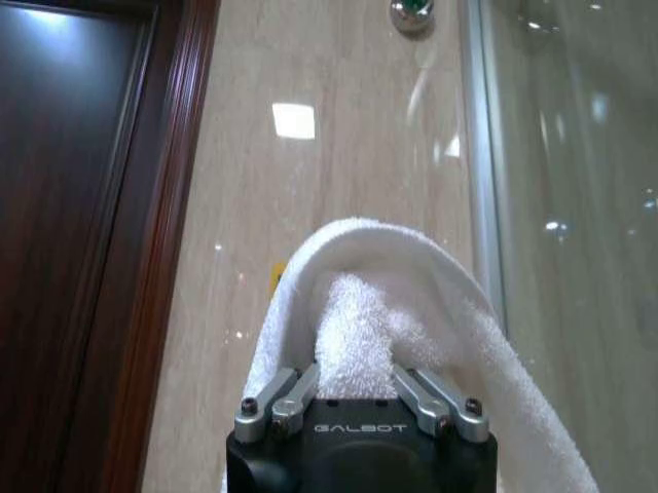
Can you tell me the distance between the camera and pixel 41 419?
22.15 inches

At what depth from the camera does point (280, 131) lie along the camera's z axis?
1.930 feet

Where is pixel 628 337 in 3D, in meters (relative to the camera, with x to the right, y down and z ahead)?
(0.418, 0.090, 0.474)

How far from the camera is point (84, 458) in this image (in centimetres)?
55.0

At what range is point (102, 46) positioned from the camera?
74.7 cm

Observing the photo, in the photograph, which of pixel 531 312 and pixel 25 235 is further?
pixel 25 235

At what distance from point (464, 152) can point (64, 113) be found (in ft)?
2.671

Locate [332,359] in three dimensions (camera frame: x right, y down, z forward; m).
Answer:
(-0.001, 0.038, 0.157)

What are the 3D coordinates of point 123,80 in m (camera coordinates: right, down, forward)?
(-0.462, -0.284, 0.727)

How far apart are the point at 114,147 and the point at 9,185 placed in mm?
200

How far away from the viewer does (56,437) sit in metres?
0.557

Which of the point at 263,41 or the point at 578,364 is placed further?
the point at 263,41

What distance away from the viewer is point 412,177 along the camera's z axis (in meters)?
0.584

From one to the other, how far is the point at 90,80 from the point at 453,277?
85.8 cm

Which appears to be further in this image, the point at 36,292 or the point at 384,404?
the point at 36,292

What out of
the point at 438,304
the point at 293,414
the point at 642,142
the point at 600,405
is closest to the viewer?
the point at 293,414

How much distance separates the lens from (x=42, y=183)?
66.0cm

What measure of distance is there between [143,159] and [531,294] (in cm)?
74.3

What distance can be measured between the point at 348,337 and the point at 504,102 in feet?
1.909

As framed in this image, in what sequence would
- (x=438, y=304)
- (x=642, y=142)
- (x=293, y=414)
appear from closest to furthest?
(x=293, y=414) < (x=438, y=304) < (x=642, y=142)

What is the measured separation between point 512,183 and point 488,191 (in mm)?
39

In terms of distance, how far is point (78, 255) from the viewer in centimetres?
62.8

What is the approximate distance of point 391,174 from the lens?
1.914 ft
